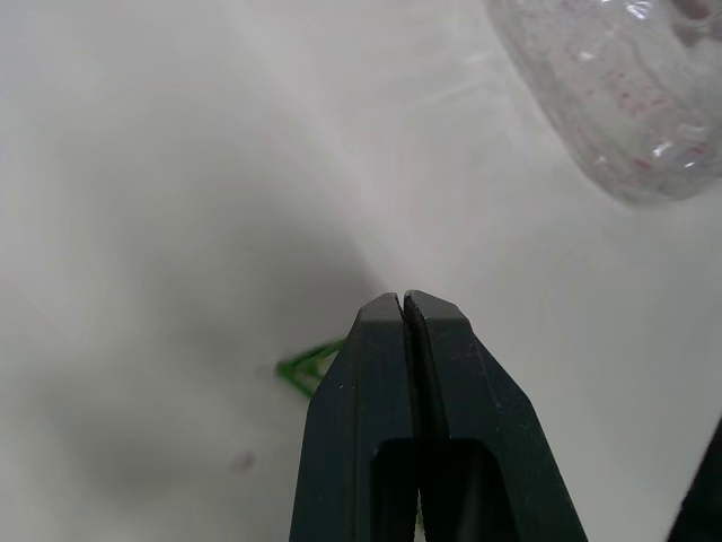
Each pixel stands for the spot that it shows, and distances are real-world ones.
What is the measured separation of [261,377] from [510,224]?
0.11 meters

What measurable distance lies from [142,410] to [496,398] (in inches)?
2.93

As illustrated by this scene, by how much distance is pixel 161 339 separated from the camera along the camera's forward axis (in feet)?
0.33

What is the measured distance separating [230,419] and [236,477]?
1.2 centimetres

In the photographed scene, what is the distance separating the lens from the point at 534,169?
0.19 meters

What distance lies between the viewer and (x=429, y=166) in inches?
6.32

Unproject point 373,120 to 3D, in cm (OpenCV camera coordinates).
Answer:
(0.4, -5.3, 15.7)

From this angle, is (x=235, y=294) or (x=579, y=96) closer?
(x=235, y=294)

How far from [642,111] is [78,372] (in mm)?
294

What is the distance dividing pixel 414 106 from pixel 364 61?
0.03 m

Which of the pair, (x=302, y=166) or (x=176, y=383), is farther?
(x=302, y=166)

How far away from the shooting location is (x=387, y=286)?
0.439ft

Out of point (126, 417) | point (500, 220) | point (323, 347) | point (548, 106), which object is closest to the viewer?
point (126, 417)

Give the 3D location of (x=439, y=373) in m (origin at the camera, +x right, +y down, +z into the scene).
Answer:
(0.011, 0.015, 0.065)

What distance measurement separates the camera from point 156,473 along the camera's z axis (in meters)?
0.09

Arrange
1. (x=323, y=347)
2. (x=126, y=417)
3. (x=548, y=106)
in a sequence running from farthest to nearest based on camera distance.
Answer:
(x=548, y=106), (x=323, y=347), (x=126, y=417)

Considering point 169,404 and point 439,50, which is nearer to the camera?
point 169,404

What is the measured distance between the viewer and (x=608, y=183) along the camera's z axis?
0.21 metres

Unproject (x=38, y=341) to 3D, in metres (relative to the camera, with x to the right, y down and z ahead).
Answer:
(-0.067, 0.015, 0.091)

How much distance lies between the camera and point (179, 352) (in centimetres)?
10.2

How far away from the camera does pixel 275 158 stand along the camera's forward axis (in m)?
0.13

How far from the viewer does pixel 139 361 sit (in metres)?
0.10

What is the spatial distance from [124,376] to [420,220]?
0.10 m
